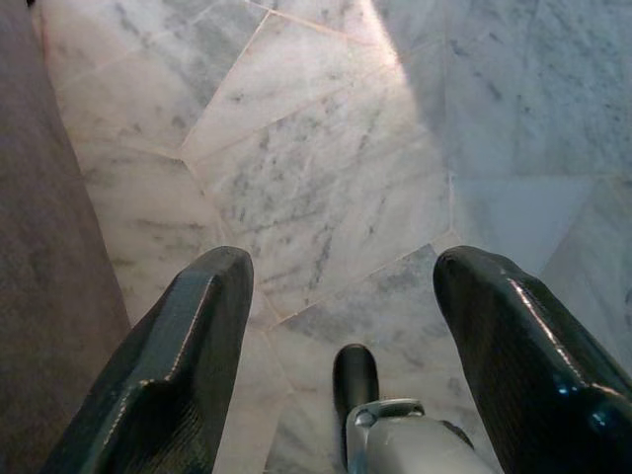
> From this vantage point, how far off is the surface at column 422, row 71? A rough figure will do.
72 centimeters
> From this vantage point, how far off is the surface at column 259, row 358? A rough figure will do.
64 centimeters
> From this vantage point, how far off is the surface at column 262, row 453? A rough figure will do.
62 centimeters
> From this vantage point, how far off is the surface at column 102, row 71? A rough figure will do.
74 centimeters
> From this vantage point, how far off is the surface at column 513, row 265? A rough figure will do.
8 centimeters
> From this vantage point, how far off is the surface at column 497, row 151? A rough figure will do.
70 centimeters
